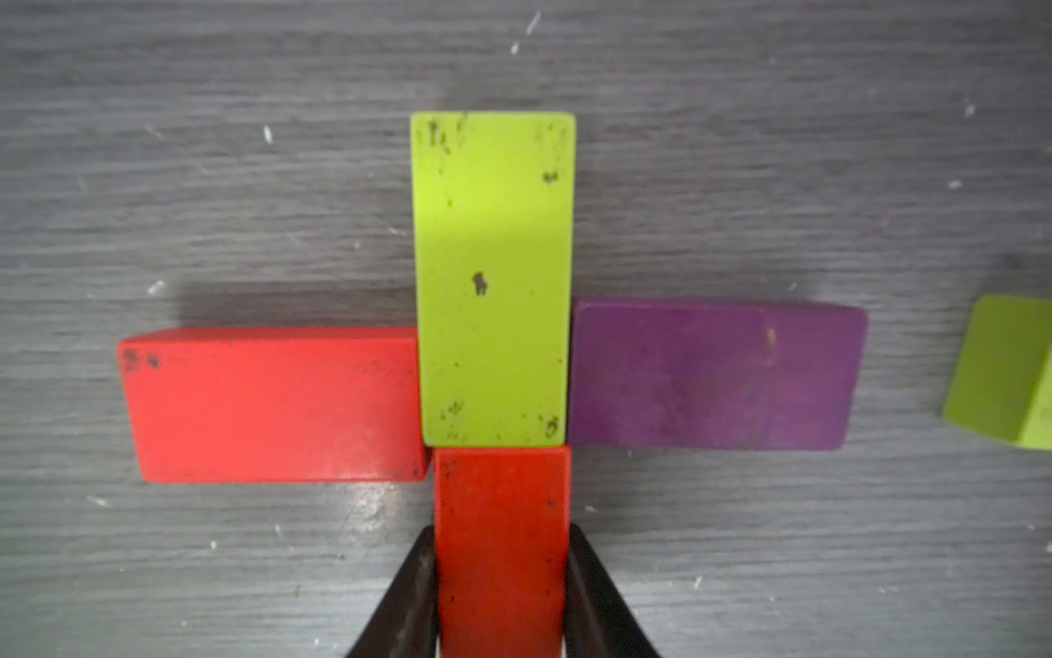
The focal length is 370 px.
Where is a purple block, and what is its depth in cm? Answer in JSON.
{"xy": [725, 375], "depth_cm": 7.3}
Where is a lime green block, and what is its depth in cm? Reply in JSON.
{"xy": [516, 362], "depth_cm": 7.0}
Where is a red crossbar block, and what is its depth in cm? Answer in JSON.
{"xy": [250, 405], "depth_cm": 7.5}
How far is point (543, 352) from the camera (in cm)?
7.0
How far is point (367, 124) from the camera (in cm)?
7.8
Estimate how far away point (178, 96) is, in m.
0.08
